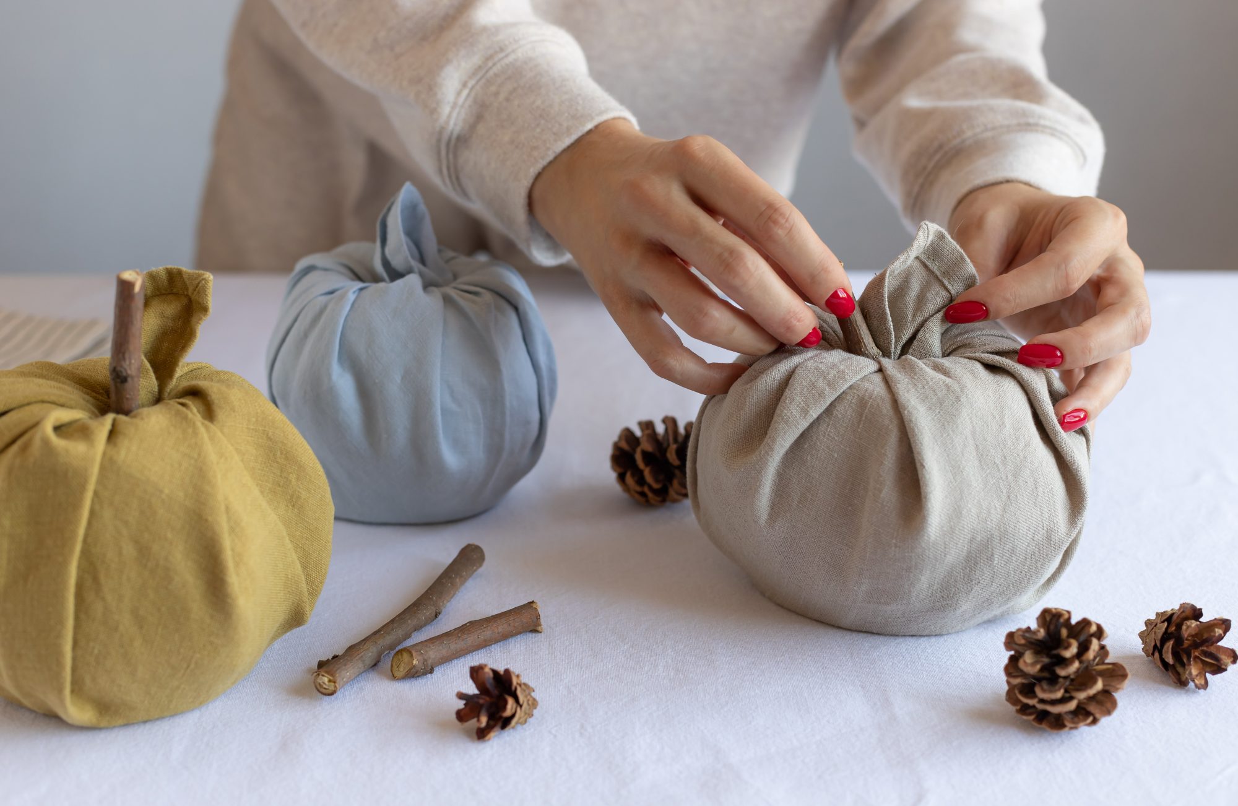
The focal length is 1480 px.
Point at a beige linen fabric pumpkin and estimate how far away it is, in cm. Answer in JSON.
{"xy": [896, 464], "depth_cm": 57.0}
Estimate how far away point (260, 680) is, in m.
0.57
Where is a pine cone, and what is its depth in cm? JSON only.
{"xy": [1061, 672], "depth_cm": 54.1}
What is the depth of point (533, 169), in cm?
68.5
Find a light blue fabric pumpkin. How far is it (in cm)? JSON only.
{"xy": [412, 372], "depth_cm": 64.9}
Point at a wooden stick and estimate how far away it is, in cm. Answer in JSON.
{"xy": [398, 624], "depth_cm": 58.9}
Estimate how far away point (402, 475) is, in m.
0.66
